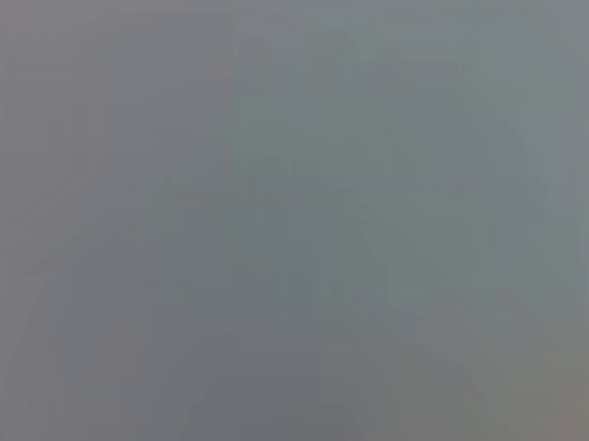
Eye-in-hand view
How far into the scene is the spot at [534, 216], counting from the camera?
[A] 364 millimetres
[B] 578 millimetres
A
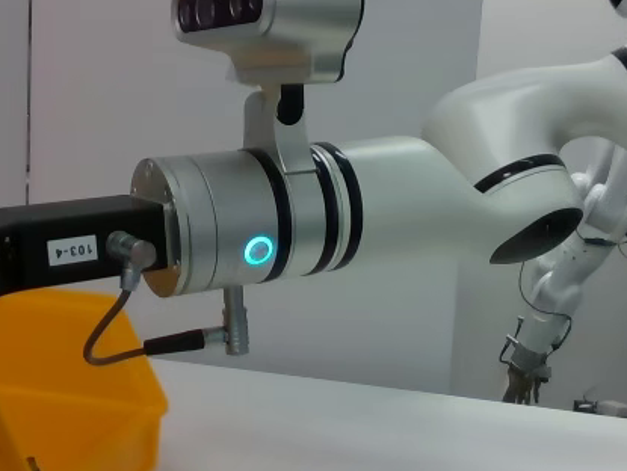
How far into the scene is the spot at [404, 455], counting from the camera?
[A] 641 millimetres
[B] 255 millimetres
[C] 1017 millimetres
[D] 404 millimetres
A
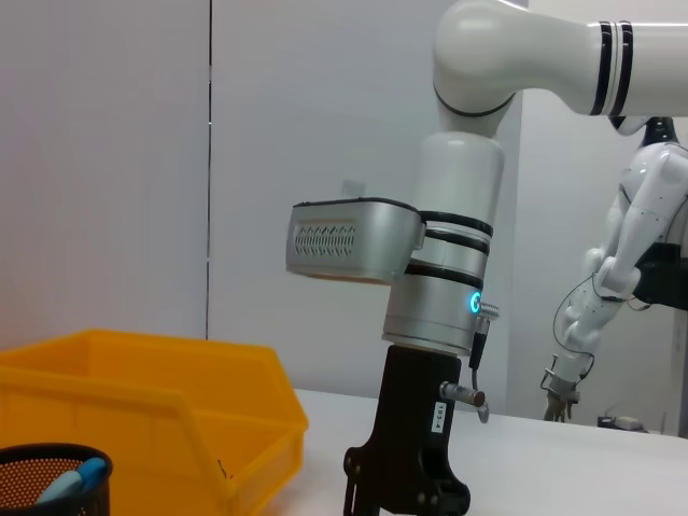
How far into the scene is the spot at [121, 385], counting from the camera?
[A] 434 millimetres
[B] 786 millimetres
A
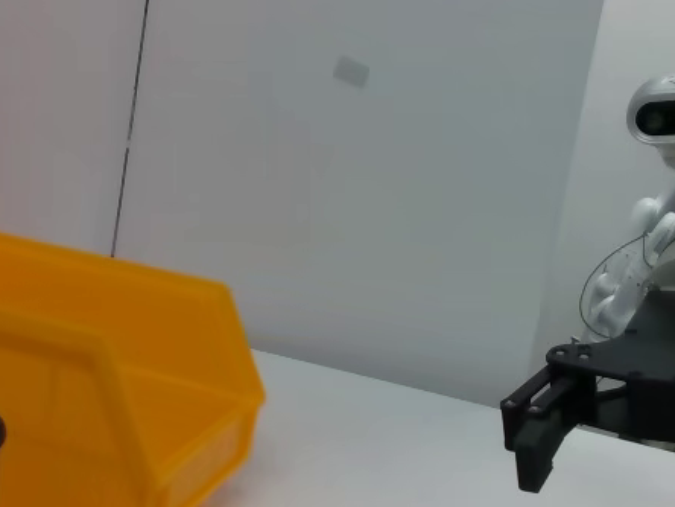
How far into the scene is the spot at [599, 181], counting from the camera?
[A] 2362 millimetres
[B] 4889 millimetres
A
